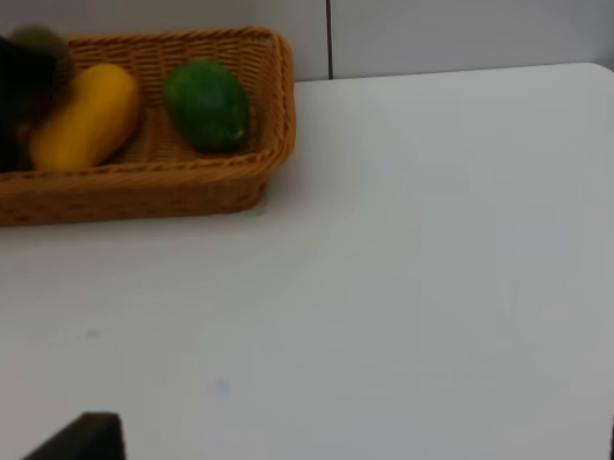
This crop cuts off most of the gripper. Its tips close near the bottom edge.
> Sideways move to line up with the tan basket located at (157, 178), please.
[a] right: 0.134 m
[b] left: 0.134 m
[b] left: 0.134 m
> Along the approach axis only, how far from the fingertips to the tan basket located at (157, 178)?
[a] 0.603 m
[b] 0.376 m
[b] 0.376 m
